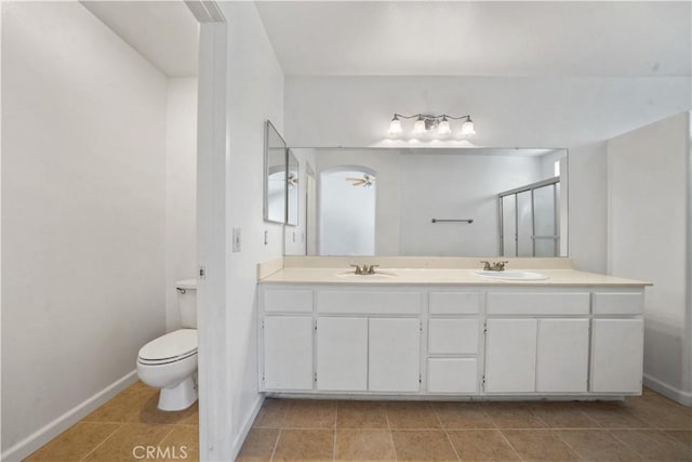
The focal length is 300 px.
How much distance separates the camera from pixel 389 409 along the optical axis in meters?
1.85

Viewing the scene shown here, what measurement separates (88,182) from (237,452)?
179 cm

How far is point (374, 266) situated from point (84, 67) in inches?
89.0

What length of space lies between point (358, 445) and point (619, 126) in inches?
122

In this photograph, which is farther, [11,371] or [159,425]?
[159,425]

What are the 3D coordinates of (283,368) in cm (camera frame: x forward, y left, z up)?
(181, 38, -84)

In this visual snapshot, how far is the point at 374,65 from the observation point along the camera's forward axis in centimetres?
230

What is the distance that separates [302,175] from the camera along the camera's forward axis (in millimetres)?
2445

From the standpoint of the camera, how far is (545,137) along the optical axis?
2.44 metres

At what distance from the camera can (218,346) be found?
52.8 inches

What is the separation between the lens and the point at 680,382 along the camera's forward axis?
6.40 feet

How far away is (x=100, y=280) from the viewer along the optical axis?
189 centimetres

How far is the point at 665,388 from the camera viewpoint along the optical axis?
202 cm

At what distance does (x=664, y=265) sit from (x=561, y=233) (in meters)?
0.61

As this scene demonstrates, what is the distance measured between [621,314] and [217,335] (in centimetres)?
232

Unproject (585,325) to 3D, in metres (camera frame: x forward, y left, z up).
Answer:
(1.80, -1.46, -0.58)

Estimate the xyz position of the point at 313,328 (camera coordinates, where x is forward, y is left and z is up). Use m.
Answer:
(1.81, 0.20, -0.60)

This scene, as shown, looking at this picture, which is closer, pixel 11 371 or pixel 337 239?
pixel 11 371

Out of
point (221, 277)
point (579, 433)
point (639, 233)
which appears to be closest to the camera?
point (221, 277)

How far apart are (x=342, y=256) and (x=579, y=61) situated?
233 centimetres

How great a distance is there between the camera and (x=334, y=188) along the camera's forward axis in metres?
2.45

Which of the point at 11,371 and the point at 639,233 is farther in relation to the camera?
the point at 639,233

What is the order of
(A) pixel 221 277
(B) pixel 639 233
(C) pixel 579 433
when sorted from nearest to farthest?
(A) pixel 221 277 → (C) pixel 579 433 → (B) pixel 639 233
